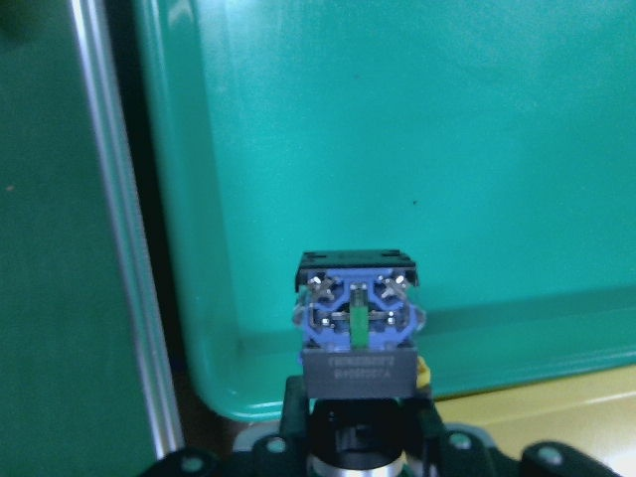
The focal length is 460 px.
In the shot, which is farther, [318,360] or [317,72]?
[317,72]

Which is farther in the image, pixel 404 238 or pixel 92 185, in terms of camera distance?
pixel 404 238

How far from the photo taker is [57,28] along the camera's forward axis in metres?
0.141

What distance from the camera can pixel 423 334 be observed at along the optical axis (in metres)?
0.228

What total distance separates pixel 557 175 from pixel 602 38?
6.7 centimetres

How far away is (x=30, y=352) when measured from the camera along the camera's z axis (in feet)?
0.502

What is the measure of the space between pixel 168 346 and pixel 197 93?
4.40 inches

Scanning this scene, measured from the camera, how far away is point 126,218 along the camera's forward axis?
0.511ft

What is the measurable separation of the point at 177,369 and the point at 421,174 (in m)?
0.144

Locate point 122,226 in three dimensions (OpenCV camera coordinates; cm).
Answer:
(-6.5, -0.4, 15.1)

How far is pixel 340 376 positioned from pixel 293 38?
0.152 m

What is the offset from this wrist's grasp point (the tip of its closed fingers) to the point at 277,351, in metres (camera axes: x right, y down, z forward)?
(-0.032, -0.002, 0.066)

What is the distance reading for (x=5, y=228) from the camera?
148mm

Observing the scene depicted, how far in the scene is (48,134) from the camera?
145 mm

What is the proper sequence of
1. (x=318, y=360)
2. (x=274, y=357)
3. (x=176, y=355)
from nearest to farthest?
(x=318, y=360) < (x=176, y=355) < (x=274, y=357)

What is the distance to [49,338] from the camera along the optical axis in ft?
0.501

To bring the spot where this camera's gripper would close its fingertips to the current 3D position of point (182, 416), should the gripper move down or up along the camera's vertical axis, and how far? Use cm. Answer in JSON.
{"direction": "down", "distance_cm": 3.2}

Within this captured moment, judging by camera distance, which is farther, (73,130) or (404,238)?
(404,238)

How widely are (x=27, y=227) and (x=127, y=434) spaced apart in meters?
0.077

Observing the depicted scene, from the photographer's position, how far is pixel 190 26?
20.3cm

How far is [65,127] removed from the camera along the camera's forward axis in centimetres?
14.5

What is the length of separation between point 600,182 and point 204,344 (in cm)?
20.3

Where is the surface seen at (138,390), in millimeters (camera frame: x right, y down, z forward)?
(-61, 51, 156)

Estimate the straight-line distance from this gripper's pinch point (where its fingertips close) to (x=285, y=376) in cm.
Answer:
6.3

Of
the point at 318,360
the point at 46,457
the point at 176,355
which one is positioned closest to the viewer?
the point at 318,360

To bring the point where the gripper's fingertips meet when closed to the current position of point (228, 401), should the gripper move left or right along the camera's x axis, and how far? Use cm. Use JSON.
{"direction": "left", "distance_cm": 5.2}

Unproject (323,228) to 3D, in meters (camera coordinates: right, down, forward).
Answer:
(0.002, -0.005, 0.221)
